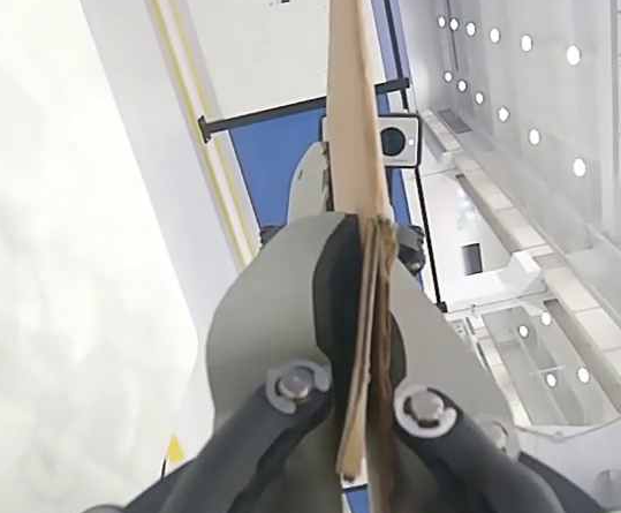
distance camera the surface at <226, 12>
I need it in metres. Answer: roughly 2.958 m
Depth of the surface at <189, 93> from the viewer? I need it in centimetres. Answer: roughly 308.3 cm
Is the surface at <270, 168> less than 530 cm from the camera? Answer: yes
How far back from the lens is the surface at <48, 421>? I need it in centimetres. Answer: roughly 42.1 cm
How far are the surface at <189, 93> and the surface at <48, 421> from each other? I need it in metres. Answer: roughly 2.884 m
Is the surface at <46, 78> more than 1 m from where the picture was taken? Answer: no
